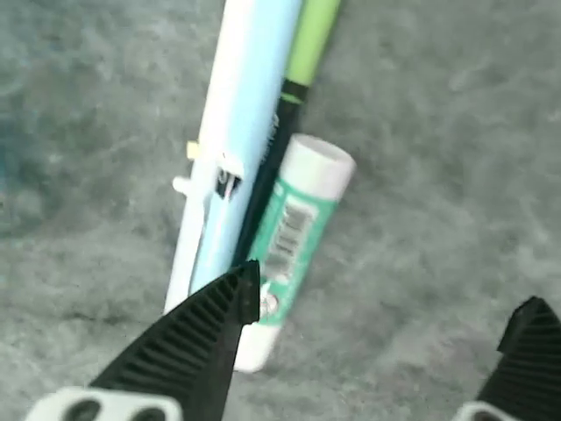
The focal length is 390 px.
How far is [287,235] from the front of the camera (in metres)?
0.124

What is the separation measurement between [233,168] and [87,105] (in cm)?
5.2

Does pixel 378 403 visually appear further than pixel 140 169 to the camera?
Yes

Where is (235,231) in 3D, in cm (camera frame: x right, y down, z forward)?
(-1.7, 0.7, 12.8)

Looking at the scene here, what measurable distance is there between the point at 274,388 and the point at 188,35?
0.452 feet

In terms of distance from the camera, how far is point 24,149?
5.16 inches

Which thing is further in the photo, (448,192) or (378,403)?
(378,403)

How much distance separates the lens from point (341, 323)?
0.502 feet

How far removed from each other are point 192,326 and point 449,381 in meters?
0.117

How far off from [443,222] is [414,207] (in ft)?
0.039

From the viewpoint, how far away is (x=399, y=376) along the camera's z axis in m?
0.162

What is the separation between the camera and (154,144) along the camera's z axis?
5.09 inches

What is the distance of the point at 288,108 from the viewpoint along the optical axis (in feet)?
0.393

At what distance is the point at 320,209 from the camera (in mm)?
121

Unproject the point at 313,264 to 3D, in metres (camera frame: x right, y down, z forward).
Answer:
(0.009, 0.019, 0.144)

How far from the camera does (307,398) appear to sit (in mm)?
168

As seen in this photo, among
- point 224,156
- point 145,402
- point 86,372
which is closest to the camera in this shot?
point 145,402

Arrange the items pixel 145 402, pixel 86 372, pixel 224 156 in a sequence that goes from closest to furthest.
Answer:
pixel 145 402 < pixel 224 156 < pixel 86 372

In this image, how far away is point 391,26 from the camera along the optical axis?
0.377ft

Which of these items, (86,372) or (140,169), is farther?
(86,372)

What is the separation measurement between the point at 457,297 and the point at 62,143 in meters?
0.148

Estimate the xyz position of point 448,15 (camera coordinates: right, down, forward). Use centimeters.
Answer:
(4.6, -5.6, 11.4)
